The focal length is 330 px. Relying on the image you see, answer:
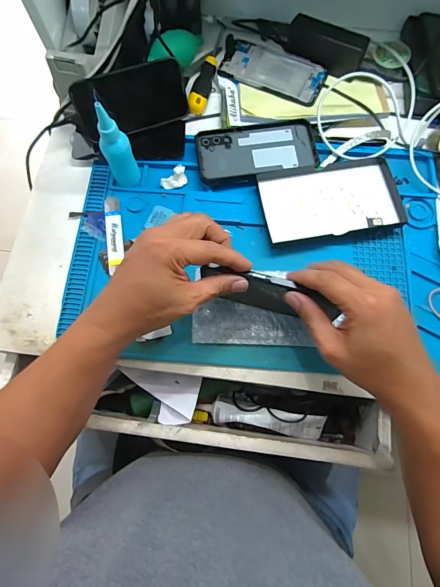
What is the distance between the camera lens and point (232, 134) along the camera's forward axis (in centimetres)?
47.0

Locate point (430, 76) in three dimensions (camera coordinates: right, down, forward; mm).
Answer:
(303, -313, 477)

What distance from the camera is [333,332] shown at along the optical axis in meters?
0.302

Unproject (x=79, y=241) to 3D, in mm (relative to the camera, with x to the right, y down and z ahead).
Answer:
(-185, -68, 435)

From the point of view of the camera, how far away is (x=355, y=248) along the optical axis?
1.432 ft

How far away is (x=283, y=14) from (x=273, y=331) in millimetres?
544

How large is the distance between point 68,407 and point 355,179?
1.453 feet

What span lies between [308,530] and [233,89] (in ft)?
1.851

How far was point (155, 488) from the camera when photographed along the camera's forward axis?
336 mm

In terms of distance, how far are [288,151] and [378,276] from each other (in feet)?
0.693

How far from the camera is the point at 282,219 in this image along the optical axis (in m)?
0.427

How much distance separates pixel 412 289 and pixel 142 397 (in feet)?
1.232

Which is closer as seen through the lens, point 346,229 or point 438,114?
point 346,229

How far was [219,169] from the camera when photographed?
457 millimetres

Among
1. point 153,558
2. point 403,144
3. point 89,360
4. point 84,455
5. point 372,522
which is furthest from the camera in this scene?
point 372,522

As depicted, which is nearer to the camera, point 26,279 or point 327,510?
point 26,279

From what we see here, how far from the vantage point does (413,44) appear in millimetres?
509

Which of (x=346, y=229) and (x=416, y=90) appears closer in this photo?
(x=346, y=229)

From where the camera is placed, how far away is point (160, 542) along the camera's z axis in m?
0.264

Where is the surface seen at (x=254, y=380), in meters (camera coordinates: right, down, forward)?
(0.041, 0.103, 0.390)

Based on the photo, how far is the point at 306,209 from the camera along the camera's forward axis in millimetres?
441

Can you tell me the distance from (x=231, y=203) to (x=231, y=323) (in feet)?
0.544

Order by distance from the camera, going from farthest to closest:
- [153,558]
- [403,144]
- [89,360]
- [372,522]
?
[372,522], [403,144], [89,360], [153,558]
